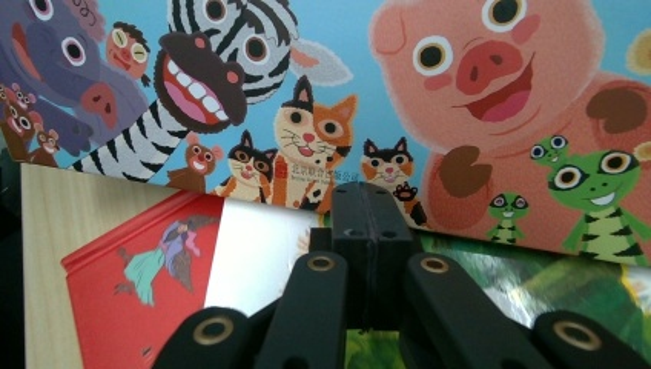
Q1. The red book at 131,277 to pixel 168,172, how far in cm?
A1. approx. 5.9 cm

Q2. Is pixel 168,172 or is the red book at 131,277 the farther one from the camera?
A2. the red book at 131,277

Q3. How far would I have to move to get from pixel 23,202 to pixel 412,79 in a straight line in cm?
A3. approx. 20.0 cm

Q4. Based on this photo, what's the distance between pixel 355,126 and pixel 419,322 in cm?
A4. approx. 5.0 cm

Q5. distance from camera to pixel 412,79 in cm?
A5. approx. 8.3 cm

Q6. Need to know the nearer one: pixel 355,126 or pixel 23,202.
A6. pixel 355,126

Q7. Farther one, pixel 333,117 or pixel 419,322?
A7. pixel 333,117

